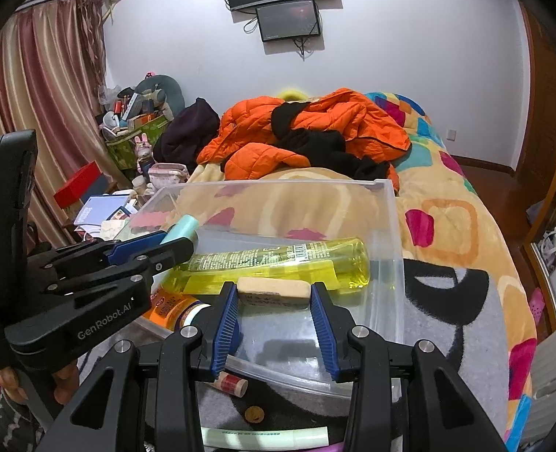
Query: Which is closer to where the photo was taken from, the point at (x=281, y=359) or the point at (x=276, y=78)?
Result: The point at (x=281, y=359).
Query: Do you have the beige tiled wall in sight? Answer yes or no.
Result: No.
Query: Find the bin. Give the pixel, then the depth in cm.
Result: (x=389, y=246), 13.2 centimetres
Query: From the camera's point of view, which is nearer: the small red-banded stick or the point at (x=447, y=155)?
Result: The small red-banded stick.
